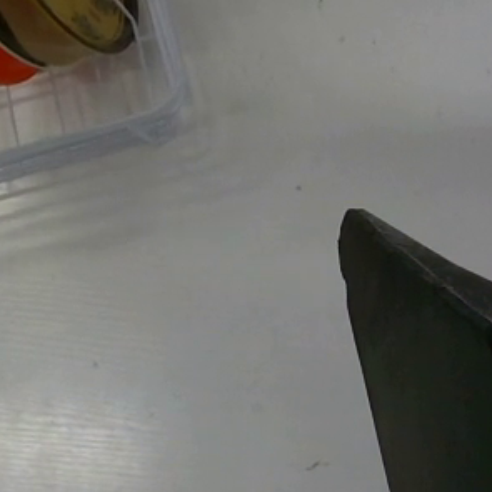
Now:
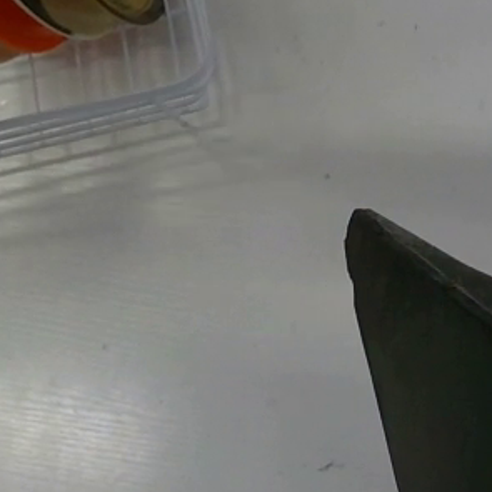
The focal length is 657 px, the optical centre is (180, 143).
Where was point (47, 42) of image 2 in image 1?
[22, 74]
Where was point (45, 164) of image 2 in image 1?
[27, 190]
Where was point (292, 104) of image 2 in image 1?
[262, 119]
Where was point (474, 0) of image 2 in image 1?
[427, 12]
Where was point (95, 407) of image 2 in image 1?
[89, 425]
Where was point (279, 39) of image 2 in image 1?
[246, 58]
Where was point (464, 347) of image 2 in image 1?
on the gripper
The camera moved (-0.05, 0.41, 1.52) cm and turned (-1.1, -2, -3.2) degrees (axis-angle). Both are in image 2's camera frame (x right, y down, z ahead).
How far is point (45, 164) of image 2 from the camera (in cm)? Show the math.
Same point in image 1: (27, 190)
Lens distortion: small
Without the rotation = (27, 190) rotated by (1.1, 2, 3.2) degrees = (49, 169)
Disparity in y = 169 − 164 = 5 px, too small to triangulate
Estimated depth ≈ 41.3 cm
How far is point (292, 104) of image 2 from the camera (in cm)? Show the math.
Same point in image 1: (262, 119)
Lens distortion: small
Without the rotation = (262, 119) rotated by (1.1, 2, 3.2) degrees = (287, 111)
Disparity in y = 111 − 104 = 7 px, too small to triangulate
Estimated depth ≈ 39.1 cm
